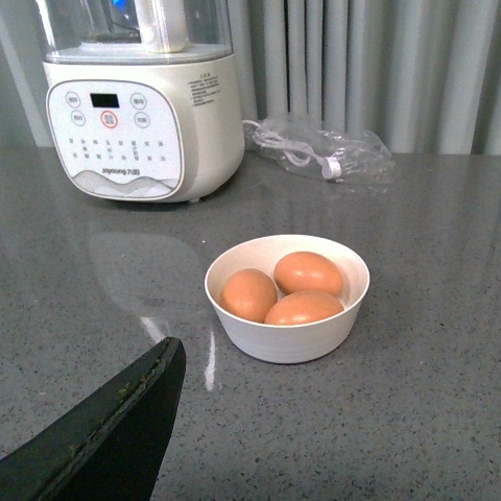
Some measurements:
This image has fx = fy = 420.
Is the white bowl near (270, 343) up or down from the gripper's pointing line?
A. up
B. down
B.
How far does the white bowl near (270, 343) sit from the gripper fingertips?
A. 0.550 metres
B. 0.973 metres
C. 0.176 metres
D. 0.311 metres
C.
